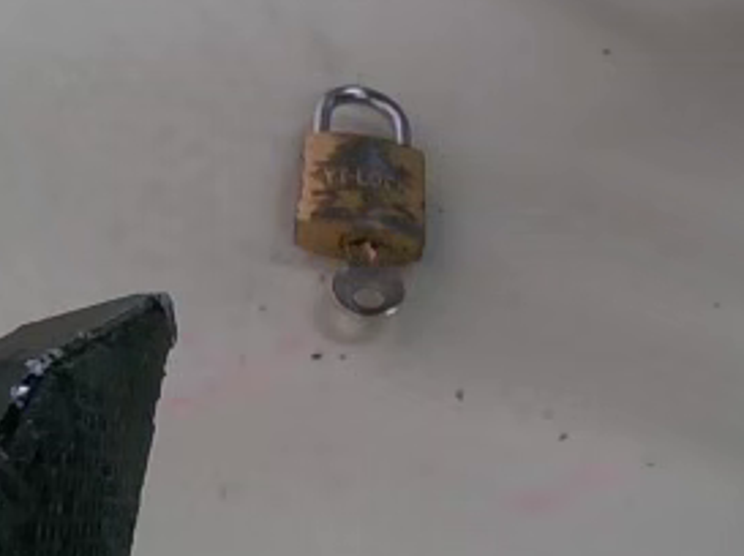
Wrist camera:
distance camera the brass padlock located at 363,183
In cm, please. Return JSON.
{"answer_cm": 19.7}
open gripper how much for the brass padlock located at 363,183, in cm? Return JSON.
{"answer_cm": 2.3}
